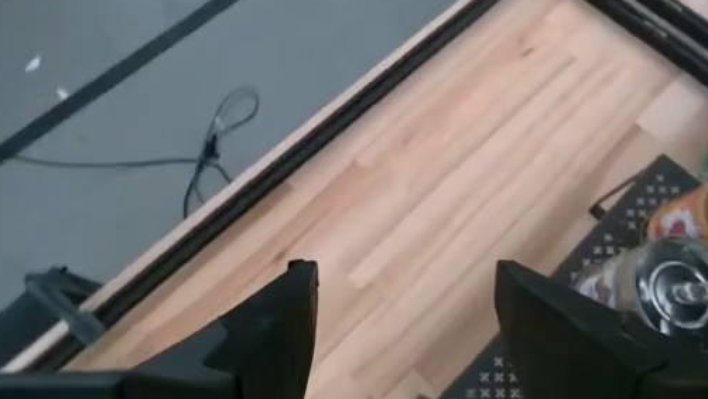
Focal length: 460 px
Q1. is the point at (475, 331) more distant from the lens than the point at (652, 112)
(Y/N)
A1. N

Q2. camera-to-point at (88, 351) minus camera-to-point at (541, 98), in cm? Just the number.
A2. -11.2

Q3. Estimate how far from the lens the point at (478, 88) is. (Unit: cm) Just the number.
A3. 59.6

